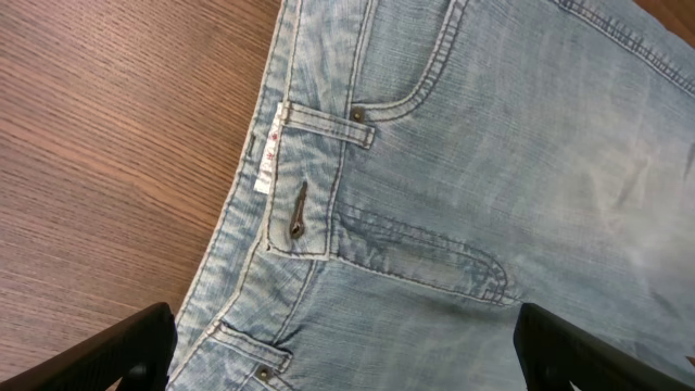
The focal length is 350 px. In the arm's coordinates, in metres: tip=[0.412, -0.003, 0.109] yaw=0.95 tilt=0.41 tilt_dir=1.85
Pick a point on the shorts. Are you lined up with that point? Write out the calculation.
Shorts: at (456, 163)
Where the gripper would land: (295, 227)
Gap right in the image ≈ 0.104 m
Gap up in the image ≈ 0.037 m
Image right, in the arm's axes = (cos(yaw), sin(yaw)) = (cos(0.95), sin(0.95)) = (0.582, 0.813)
Image up, in the arm's axes = (-sin(yaw), cos(yaw)) = (-0.813, 0.582)
Move = gap right × image right + gap up × image up = 0.104 × (0.582, 0.813) + 0.037 × (-0.813, 0.582) = (0.030, 0.106) m
Target = tip + move = (0.412, -0.003) + (0.030, 0.106) = (0.442, 0.103) m
Length of the move = √(0.030² + 0.106²) = 0.110 m
Lined up (within 0.02 m)? 0.110 ≥ 0.02, so no
